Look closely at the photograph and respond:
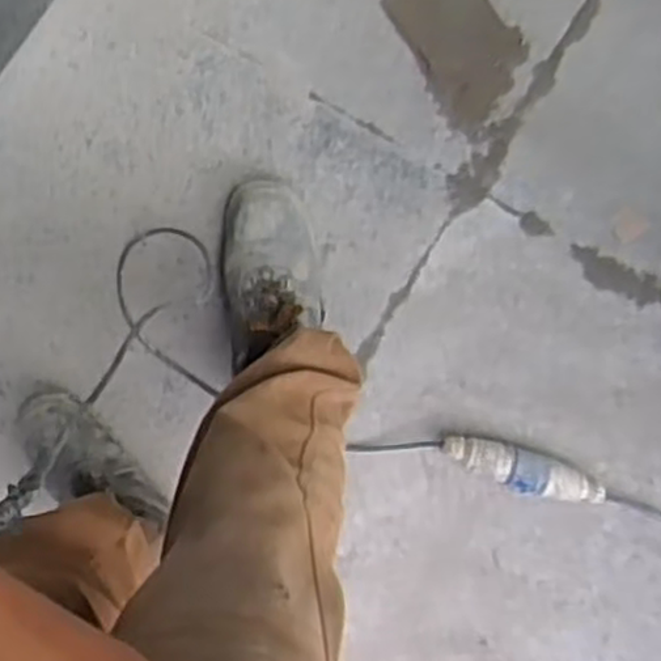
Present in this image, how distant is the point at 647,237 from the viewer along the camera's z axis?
1.141 m

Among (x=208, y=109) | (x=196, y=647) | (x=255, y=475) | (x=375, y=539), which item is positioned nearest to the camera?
(x=196, y=647)

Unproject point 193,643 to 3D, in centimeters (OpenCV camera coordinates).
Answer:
(-8.5, 18.7, 54.7)

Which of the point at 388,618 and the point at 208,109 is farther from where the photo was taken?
the point at 388,618

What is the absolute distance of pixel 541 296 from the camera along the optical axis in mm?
1148

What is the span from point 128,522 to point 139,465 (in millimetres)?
205

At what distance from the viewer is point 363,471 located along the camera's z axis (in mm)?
1187

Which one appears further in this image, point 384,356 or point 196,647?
point 384,356

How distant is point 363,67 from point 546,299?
0.362 m

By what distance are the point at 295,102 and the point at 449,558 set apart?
61.8cm

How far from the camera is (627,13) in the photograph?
3.555ft

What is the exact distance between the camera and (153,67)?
1047 mm

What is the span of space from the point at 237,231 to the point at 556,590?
2.015ft

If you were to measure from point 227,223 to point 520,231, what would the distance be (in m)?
0.358

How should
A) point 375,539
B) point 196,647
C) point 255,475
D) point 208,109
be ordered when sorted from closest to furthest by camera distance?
point 196,647, point 255,475, point 208,109, point 375,539

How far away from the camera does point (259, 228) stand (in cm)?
104.5

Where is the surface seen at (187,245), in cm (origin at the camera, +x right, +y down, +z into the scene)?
(-18.1, -10.8, 110.2)

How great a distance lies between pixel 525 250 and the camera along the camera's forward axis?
1.133 metres

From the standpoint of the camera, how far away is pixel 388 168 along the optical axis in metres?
1.101

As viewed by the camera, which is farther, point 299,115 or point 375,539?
point 375,539

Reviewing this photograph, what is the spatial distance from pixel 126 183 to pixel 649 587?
833 millimetres

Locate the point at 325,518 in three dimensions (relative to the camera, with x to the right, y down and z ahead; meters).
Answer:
(-0.008, 0.156, 0.773)

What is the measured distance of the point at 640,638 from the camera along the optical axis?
123.9cm
